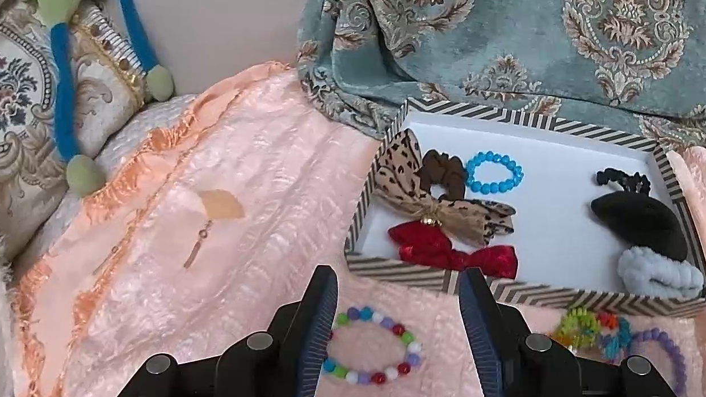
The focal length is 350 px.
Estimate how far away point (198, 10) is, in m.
0.509
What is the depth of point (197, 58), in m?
0.576
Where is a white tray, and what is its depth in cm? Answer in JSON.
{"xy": [569, 254], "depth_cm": 28.6}
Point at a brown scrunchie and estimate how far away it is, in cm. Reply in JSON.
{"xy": [440, 169], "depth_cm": 34.2}
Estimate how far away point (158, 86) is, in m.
0.581
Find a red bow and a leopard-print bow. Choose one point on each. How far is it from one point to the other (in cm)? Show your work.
Red bow: at (424, 244), depth ≈ 27.6 cm
Leopard-print bow: at (471, 220), depth ≈ 29.8 cm
Gap across the image ≈ 4.6 cm
Depth gap = 29.8 − 27.6 = 2.2 cm
Straight-line distance = √(gap across the image² + depth gap²) = √(4.6² + 2.2²) = 5.1 cm
